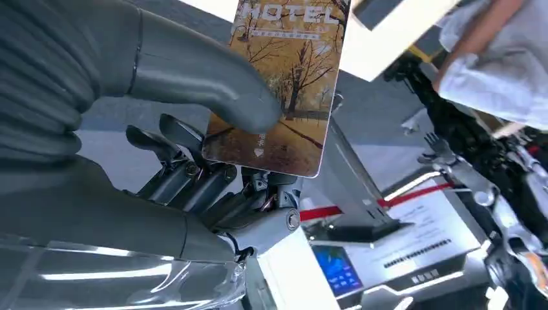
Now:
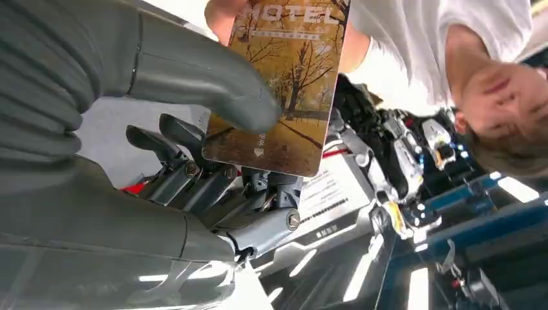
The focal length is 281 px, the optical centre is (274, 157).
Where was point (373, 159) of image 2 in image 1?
[500, 198]
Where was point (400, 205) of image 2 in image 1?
[544, 257]
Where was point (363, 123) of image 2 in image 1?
[480, 154]
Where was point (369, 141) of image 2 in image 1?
[492, 176]
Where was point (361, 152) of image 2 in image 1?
[481, 189]
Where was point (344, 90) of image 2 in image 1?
[453, 117]
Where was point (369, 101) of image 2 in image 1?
[482, 127]
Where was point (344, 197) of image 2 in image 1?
[446, 237]
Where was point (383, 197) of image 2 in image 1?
[519, 245]
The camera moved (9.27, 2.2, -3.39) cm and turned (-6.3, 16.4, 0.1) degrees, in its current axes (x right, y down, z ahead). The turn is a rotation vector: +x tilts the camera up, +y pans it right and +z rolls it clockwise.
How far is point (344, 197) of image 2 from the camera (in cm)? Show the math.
In image 1: (446, 237)
Lens distortion: small
With the camera's turn undone = (446, 237) rotated by (6.3, -16.4, -0.1) degrees = (347, 197)
Parallax in x = 347 - 344 = 3 px, too small to triangulate
Estimated depth ≈ 659.7 cm
